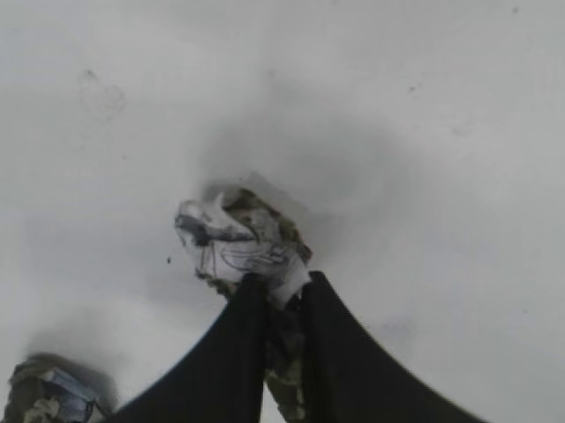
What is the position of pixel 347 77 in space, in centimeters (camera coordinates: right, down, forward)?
(1.6, -3.0, 11.1)

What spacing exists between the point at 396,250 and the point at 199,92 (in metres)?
0.074

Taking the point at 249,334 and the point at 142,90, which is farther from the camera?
the point at 142,90

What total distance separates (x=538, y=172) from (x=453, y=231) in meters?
0.029

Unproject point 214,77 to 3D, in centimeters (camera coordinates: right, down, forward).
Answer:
(-1.7, -3.0, 10.9)

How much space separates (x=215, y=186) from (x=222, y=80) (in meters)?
0.029

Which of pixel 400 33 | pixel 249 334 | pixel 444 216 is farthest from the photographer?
pixel 444 216

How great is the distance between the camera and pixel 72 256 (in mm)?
128

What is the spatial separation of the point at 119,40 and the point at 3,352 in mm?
109

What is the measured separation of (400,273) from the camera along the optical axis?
0.449ft

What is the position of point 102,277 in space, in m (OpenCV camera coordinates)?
(-0.055, 0.025, 0.132)

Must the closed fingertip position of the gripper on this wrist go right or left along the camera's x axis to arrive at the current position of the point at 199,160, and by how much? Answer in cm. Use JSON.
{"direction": "left", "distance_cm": 2.2}

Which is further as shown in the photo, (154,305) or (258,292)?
(154,305)

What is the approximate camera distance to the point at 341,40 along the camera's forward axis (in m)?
0.107

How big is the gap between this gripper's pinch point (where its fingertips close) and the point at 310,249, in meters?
0.013

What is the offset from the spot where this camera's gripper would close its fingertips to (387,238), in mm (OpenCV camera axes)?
(33, -12, 10)

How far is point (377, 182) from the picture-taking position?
0.123 meters

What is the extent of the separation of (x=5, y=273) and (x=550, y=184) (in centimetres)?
16.2

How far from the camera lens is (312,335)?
0.093 metres

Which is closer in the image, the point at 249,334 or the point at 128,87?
the point at 249,334

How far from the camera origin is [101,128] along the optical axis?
0.371 feet

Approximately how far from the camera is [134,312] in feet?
0.451

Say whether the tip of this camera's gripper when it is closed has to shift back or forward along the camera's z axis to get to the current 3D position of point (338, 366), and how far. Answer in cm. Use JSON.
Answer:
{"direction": "back", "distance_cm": 4.7}

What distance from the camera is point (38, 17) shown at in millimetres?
102

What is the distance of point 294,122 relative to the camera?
0.377ft

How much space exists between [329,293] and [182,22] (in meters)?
0.073

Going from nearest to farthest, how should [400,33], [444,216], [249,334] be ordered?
[249,334] → [400,33] → [444,216]
